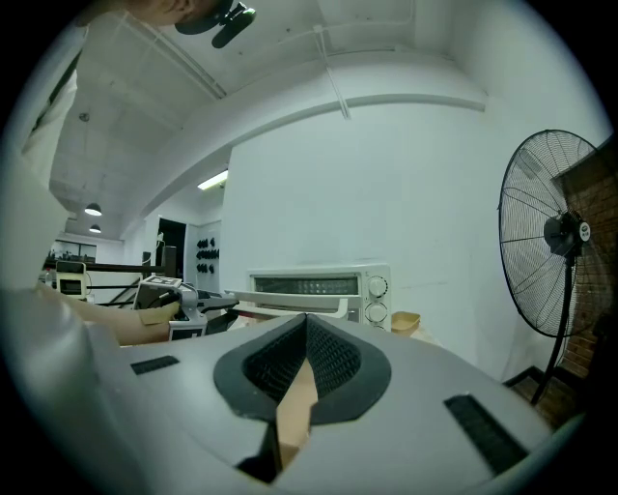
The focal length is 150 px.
What's the z-distance of point column 314, row 159 from the camera? Round it.
32 inches
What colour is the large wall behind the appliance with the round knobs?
The wall is white.
how far away is the oven seen at column 324, row 283 from the camera in this shot
Round it.
14 inches
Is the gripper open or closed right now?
It looks closed, with its dark finger tips meeting at the far end.
I'd like the distance from the camera to point column 329, row 108. Round it.
32 inches
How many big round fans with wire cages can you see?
Just one.
Depth to point column 349, row 168, please. Round it.
29 inches
